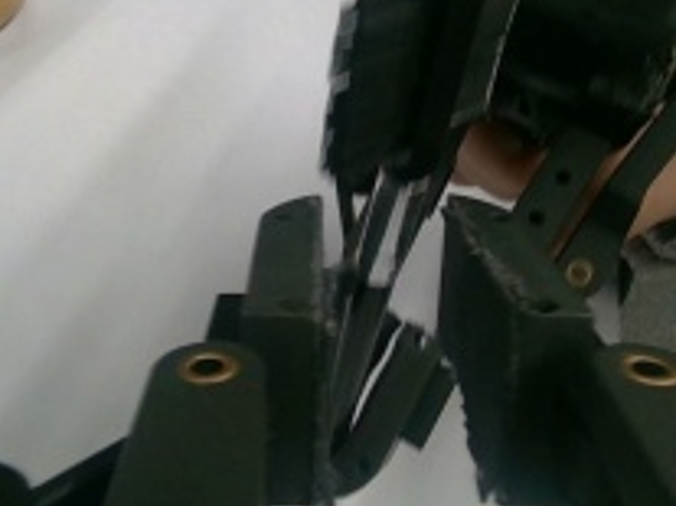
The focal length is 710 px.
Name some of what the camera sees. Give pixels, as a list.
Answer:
- strip (351,360)

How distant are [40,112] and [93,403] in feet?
0.441

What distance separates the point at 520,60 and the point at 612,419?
12.1cm

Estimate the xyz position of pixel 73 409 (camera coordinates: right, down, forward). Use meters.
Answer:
(-0.081, 0.048, 0.218)

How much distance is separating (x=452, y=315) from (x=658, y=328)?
1.175 meters

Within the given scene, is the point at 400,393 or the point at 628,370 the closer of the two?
the point at 628,370

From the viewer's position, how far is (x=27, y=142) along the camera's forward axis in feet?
0.910

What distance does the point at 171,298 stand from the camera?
0.252 m

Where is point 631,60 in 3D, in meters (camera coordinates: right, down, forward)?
(0.066, -0.043, 0.157)

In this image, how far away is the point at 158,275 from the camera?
0.256 m

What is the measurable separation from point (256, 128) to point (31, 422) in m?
0.161

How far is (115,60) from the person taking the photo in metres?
0.322

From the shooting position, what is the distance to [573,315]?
0.078 m

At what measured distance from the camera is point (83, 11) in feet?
1.109

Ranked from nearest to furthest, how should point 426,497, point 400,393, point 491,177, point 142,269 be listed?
point 400,393 → point 491,177 → point 426,497 → point 142,269

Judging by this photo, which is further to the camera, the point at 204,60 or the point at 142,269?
the point at 204,60

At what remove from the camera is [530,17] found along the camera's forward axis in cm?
16.4

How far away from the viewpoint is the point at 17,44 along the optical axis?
0.311 m
